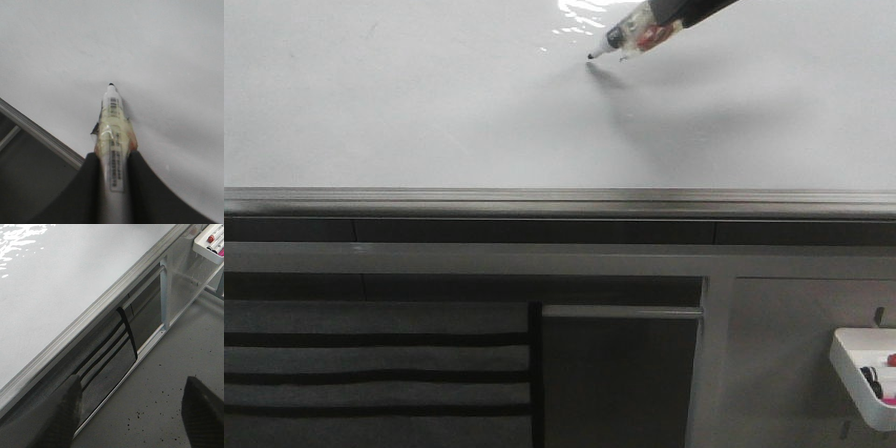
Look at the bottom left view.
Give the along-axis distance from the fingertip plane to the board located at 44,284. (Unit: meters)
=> 0.192m.
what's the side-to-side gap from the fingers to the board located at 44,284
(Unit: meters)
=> Left by 0.107m.
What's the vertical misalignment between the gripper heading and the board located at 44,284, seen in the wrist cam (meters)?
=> Up by 0.020m.
